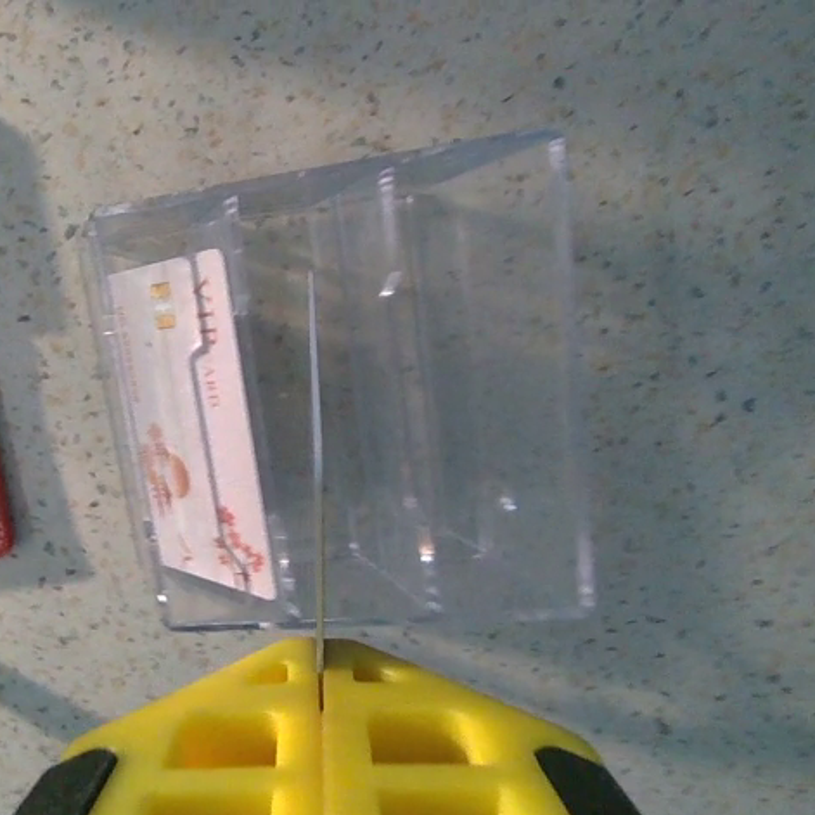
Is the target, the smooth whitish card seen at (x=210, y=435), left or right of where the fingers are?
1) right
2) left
2) left
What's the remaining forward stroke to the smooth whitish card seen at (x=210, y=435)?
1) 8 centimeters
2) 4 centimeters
1) 8 centimeters
